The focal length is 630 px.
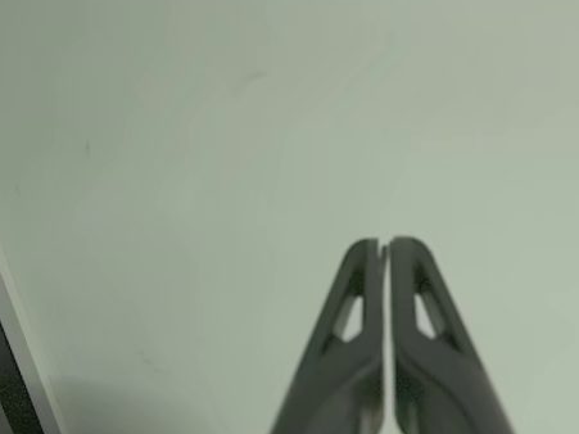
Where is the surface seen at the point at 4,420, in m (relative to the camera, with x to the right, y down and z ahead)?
(-0.369, 0.266, 0.871)

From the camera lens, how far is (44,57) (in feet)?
2.039

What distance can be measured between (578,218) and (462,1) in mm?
260

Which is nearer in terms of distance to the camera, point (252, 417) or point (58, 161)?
point (58, 161)

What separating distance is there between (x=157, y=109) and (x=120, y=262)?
0.634ft

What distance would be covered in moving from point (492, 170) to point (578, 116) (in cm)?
9.7

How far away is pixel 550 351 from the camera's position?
0.713 metres

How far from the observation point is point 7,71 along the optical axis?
0.635m

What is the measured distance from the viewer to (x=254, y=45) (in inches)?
23.05

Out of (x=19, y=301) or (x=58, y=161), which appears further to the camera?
(x=19, y=301)

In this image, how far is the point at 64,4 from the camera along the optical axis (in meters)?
0.593

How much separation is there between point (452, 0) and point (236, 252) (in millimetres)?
345

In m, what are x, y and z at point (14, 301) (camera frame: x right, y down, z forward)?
(-0.315, 0.097, 0.772)

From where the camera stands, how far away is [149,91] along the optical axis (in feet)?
2.047

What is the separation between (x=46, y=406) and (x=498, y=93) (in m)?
0.680

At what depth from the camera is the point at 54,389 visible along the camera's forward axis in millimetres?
842

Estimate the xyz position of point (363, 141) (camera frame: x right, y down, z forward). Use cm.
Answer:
(7.5, -7.5, 61.8)

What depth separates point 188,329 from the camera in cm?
76.4

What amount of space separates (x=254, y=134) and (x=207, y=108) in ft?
0.169

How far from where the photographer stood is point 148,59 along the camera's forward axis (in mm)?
608
